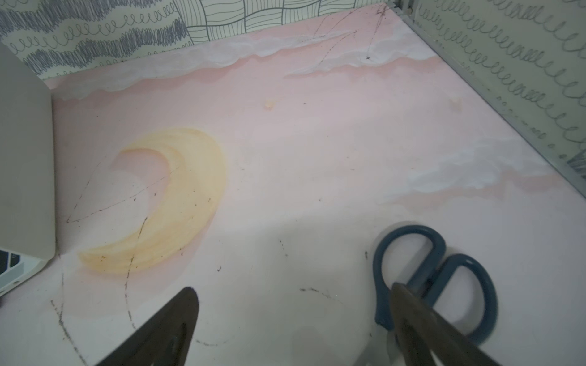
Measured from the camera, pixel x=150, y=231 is 7 inches away.
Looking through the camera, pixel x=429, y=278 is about 5 inches away.
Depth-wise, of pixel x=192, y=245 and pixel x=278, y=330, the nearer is pixel x=278, y=330.
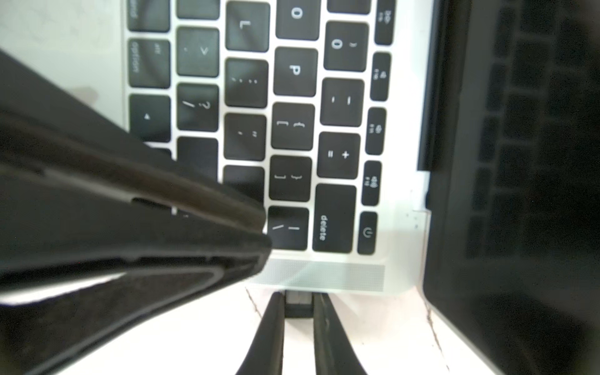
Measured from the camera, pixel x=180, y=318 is 4 inches away.
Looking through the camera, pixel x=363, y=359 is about 4 inches away.
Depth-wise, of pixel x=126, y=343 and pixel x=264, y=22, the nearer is pixel x=264, y=22.
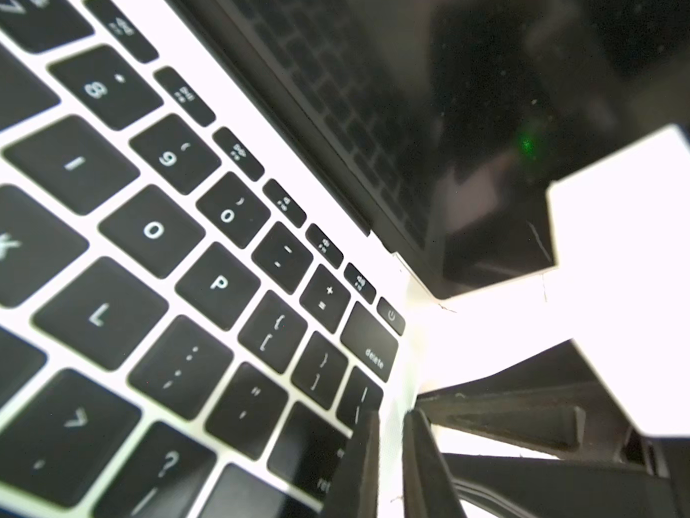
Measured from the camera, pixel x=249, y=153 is 4 inches away.
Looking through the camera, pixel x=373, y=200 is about 5 inches away.
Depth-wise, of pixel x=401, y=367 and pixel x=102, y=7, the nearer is pixel x=102, y=7.
